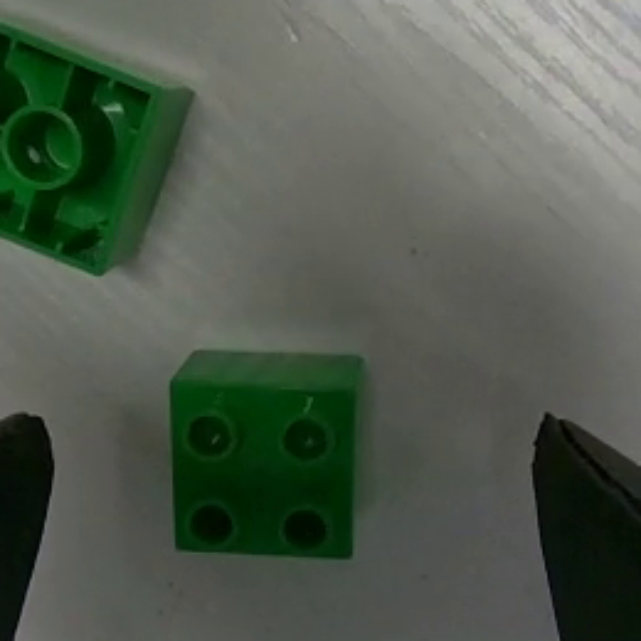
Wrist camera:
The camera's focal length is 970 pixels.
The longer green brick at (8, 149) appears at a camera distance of 151 mm.
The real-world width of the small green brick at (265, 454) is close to 31 mm.
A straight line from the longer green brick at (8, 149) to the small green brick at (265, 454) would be 64 mm long.
